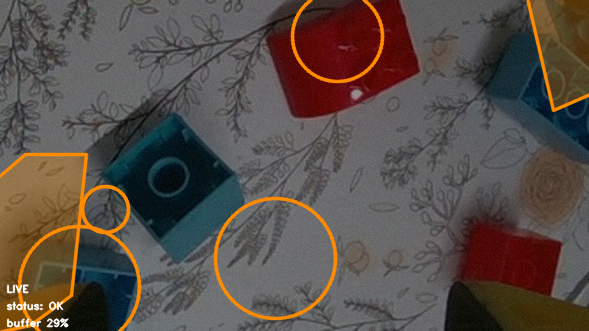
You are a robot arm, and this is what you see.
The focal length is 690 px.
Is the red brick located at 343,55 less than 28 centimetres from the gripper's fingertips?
Yes.
